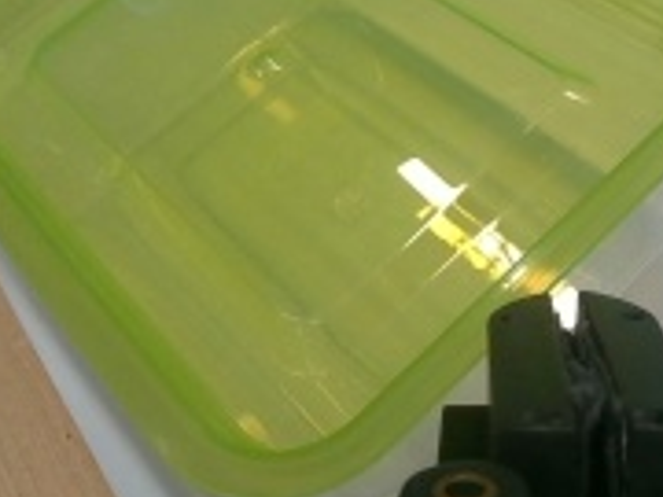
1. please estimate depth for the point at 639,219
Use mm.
approx. 164 mm
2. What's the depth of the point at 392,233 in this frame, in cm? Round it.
approx. 19 cm
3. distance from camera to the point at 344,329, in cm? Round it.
approx. 18 cm
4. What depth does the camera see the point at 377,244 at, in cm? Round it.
approx. 19 cm
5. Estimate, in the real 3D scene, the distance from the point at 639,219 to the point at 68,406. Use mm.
approx. 134 mm
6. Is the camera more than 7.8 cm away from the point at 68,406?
yes
